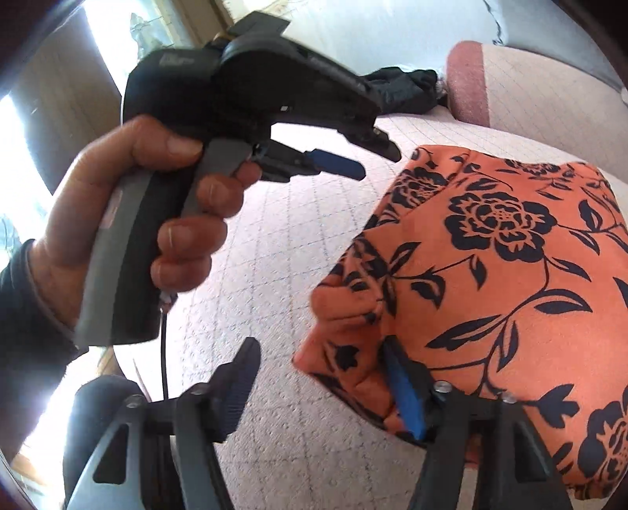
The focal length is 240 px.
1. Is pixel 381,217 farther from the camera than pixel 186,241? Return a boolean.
true
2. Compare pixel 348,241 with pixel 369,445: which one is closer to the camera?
pixel 369,445
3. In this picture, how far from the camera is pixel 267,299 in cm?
~21.7 centimetres
